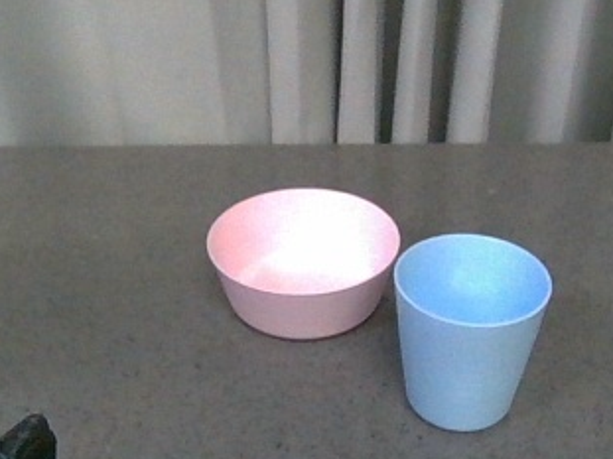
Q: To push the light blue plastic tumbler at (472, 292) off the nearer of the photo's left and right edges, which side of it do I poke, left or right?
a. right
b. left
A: b.
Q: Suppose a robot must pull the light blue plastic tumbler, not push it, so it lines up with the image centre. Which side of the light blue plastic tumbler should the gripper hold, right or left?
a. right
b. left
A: b.
